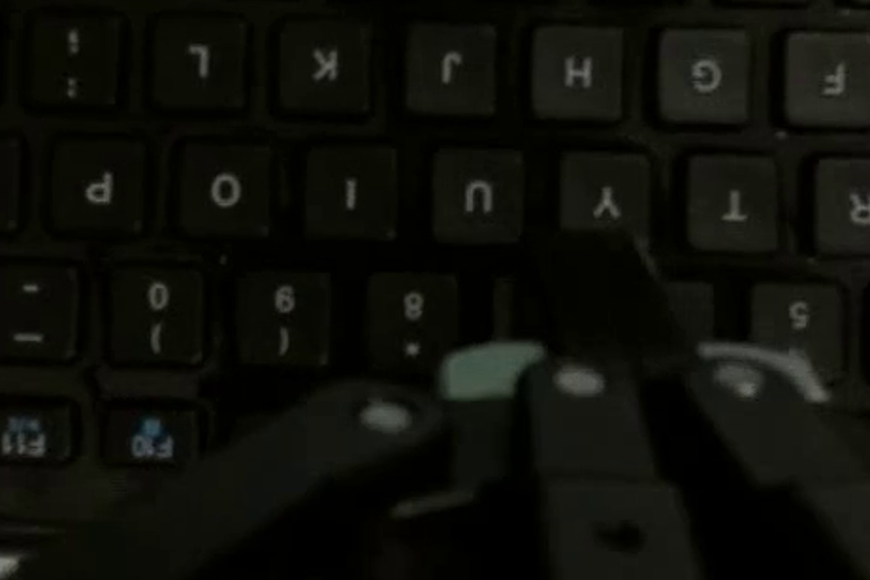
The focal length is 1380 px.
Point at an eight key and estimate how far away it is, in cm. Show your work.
Pixel: (417, 321)
Opposite edges: (366, 321), (458, 321)
Size in pixels = 458 - 366 = 92 px
Physical size ~ 1.4 cm
Distance = focal length * physical size / size in pixels = 1380 * 1.4 / 92 = 21.0 cm
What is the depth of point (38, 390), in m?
0.208
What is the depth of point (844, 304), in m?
0.206
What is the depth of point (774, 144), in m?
0.208
